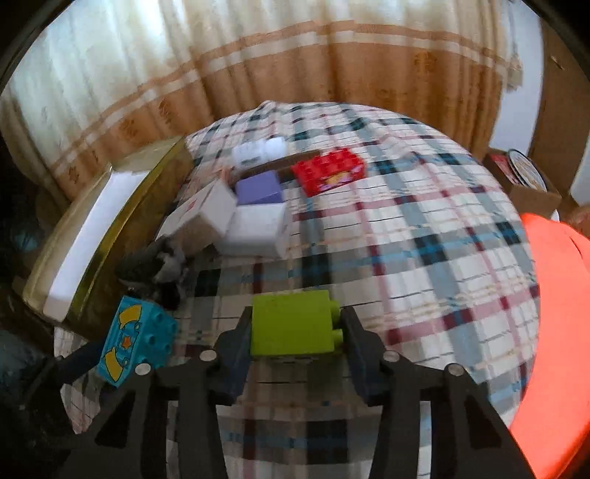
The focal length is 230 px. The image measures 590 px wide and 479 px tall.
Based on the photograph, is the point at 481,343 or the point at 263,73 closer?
the point at 481,343

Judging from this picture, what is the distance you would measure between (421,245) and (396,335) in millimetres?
67

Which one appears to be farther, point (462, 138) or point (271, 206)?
point (462, 138)

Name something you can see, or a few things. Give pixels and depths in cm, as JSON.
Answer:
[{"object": "green block", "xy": [293, 322], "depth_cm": 10.1}]

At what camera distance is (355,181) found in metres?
0.20

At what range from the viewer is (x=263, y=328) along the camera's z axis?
3.99 inches

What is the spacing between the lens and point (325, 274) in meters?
0.15

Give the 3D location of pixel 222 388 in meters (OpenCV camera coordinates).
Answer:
(-0.025, 0.046, 0.064)

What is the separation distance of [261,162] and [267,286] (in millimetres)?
138

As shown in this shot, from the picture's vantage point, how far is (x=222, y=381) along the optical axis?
0.07 metres

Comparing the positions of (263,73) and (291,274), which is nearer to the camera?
(291,274)

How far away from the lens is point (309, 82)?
0.43 meters

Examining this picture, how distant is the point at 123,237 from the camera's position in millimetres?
164

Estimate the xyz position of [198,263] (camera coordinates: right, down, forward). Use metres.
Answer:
(-0.081, 0.008, 0.175)

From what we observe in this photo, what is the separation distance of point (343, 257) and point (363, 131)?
201mm

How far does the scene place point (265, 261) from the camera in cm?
16.3

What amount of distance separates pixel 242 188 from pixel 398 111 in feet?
2.06

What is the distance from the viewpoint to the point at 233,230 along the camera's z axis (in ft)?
0.51
